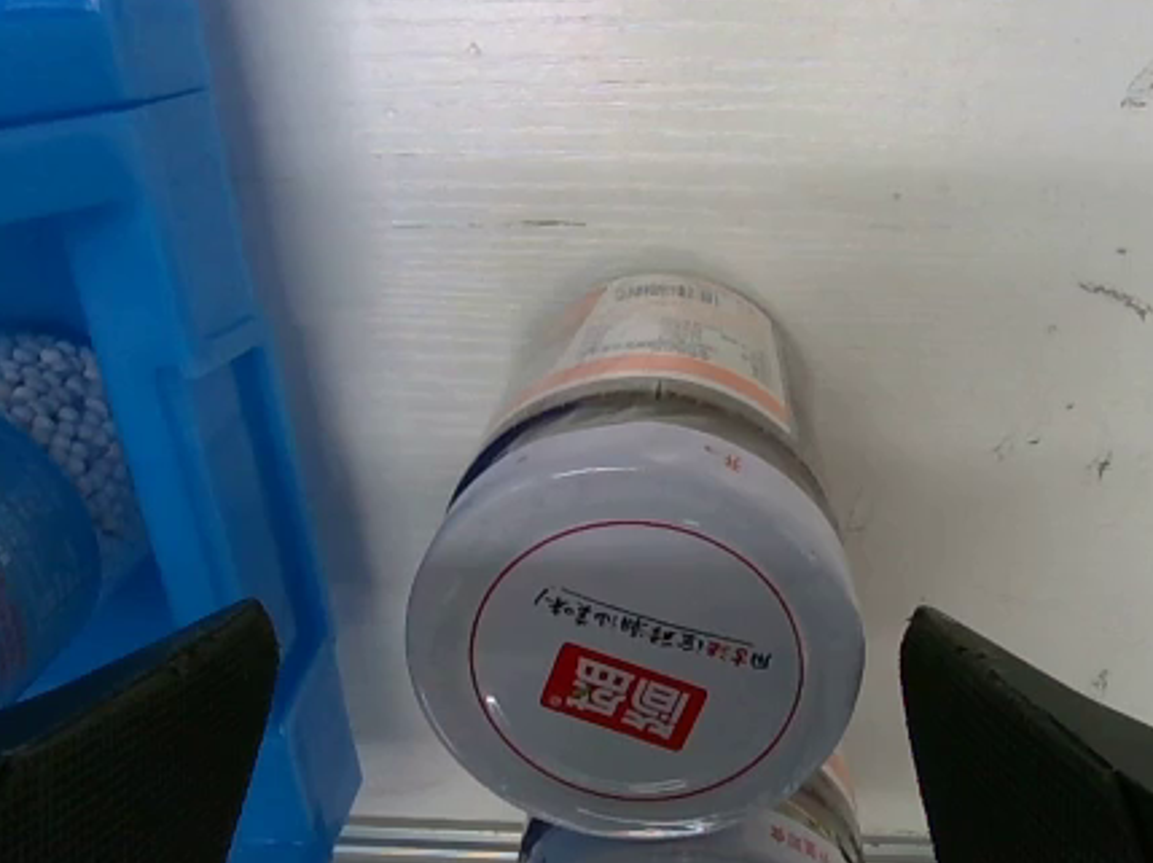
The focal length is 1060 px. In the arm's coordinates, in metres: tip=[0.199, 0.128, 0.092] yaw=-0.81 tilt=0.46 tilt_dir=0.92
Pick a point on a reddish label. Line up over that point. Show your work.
Reddish label: at (595, 686)
Spot straight below the gripper: (585, 630)
Gap right in the picture: about 0.002 m
Gap up in the picture: about -0.002 m
Picture right, in the arm's axes = (cos(yaw), sin(yaw)) = (cos(-0.81), sin(-0.81)) = (0.689, -0.724)
Picture up, in the arm's axes = (-sin(yaw), cos(yaw)) = (0.724, 0.689)
Move = gap right * picture right + gap up * picture up = 0.002 * (0.689, -0.724) + (-0.002) * (0.724, 0.689) = (0.000, -0.003) m
Target = tip + move = (0.199, 0.128) + (0.000, -0.003) = (0.199, 0.125) m
Length of the move = sqrt(0.000^2 + (-0.003)^2) = 0.003 m
Lined up already (within 0.02 m)? 0.003 < 0.02, so yes
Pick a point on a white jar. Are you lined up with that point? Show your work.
White jar: at (638, 625)
Spot straight below the gripper: (585, 630)
Gap right in the picture: about 0.008 m
Gap up in the picture: about 0.008 m
Picture right, in the arm's axes = (cos(yaw), sin(yaw)) = (cos(-0.81), sin(-0.81)) = (0.689, -0.724)
Picture up, in the arm's axes = (-sin(yaw), cos(yaw)) = (0.724, 0.689)
Move = gap right * picture right + gap up * picture up = 0.008 * (0.689, -0.724) + 0.008 * (0.724, 0.689) = (0.011, 0.000) m
Target = tip + move = (0.199, 0.128) + (0.011, 0.000) = (0.210, 0.128) m
Length of the move = sqrt(0.011^2 + 0.000^2) = 0.011 m
Lined up (within 0.02 m)? 0.011 < 0.02, so yes
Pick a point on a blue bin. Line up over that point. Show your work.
Blue bin: at (81, 227)
Spot straight below the gripper: (585, 630)
Gap right in the picture: about -0.078 m
Gap up in the picture: about 0.050 m
Picture right, in the arm's axes = (cos(yaw), sin(yaw)) = (cos(-0.81), sin(-0.81)) = (0.689, -0.724)
Picture up, in the arm's axes = (-sin(yaw), cos(yaw)) = (0.724, 0.689)
Move = gap right * picture right + gap up * picture up = -0.078 * (0.689, -0.724) + 0.050 * (0.724, 0.689) = (-0.018, 0.091) m
Target = tip + move = (0.199, 0.128) + (-0.018, 0.091) = (0.181, 0.219) m
Length of the move = sqrt((-0.018)^2 + 0.091^2) = 0.093 m
Lined up already (within 0.02 m)? 0.093 >= 0.02, so no
